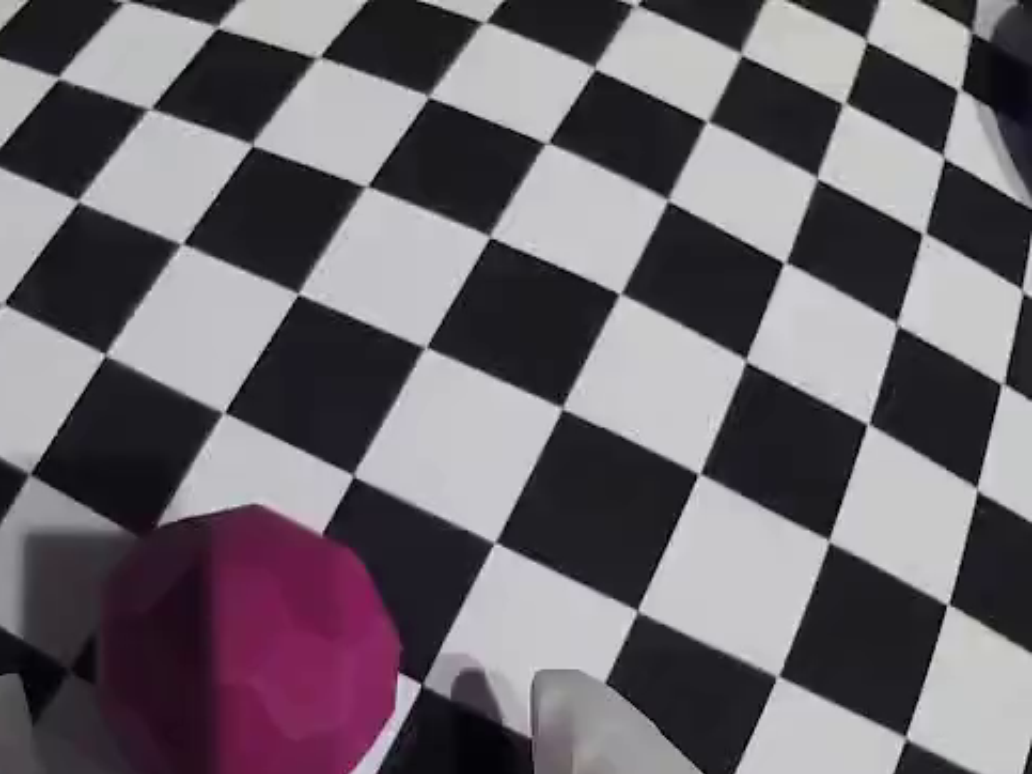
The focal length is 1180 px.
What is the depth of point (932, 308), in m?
0.166
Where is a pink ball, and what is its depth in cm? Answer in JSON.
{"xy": [251, 646], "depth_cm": 11.3}
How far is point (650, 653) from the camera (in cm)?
14.5
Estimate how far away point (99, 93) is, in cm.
17.8
